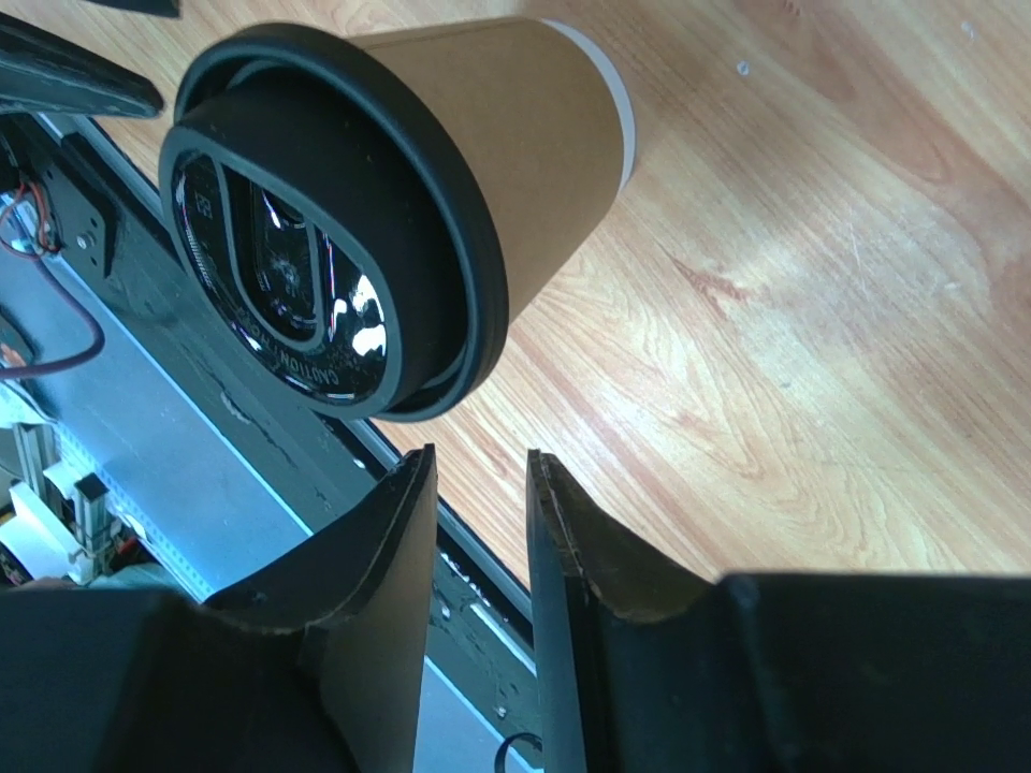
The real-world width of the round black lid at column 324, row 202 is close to 3.3 inches.
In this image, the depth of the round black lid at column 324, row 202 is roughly 4.7 inches.
